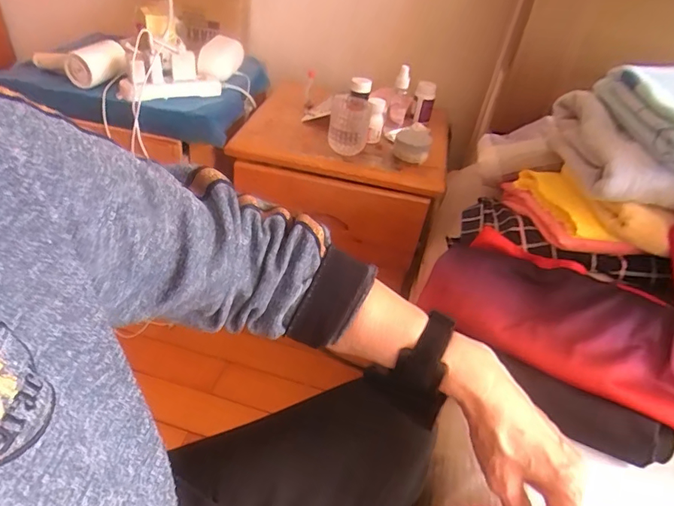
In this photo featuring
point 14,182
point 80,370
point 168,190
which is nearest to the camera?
point 14,182

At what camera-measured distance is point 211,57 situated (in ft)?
3.359

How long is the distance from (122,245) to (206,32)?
995mm

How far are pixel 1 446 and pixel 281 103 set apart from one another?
38.19 inches

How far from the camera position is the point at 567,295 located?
1.950ft

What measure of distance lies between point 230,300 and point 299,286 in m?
0.051

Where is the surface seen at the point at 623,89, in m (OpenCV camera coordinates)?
(0.353, -0.203, 0.606)

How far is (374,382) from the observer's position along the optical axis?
0.409 m

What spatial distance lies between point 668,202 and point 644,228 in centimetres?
4.6

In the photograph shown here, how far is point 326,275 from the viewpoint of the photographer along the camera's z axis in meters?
0.391

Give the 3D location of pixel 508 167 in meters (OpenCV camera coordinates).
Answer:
(0.278, -0.139, 0.783)

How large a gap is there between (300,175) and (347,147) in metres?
0.103

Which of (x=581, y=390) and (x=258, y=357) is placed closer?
(x=581, y=390)

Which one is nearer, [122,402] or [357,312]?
[122,402]

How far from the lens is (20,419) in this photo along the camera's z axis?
169mm

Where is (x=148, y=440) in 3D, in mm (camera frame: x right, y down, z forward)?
(-102, 101, 246)

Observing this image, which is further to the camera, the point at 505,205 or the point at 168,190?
the point at 505,205

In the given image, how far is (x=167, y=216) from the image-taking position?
0.858 ft

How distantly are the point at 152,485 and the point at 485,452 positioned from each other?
234 mm

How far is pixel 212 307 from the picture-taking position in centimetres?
33.2

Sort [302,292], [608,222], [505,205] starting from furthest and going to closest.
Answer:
[505,205]
[608,222]
[302,292]

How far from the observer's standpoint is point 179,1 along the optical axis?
109.4cm

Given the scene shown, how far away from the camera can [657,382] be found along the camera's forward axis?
0.536m
